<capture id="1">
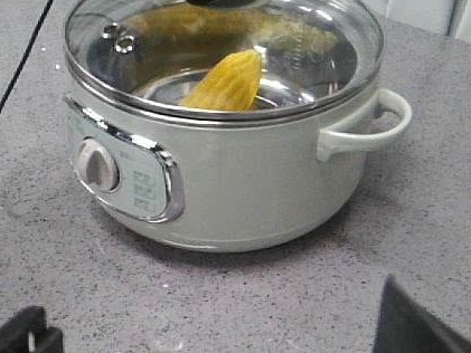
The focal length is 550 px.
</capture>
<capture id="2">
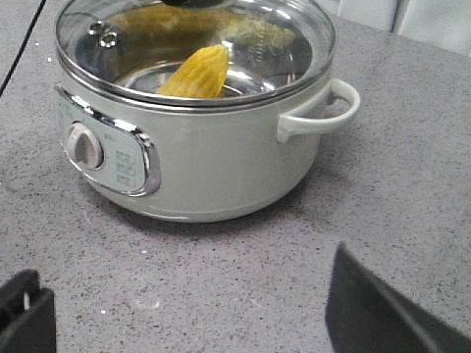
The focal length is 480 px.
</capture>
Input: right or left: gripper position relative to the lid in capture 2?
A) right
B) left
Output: A) right
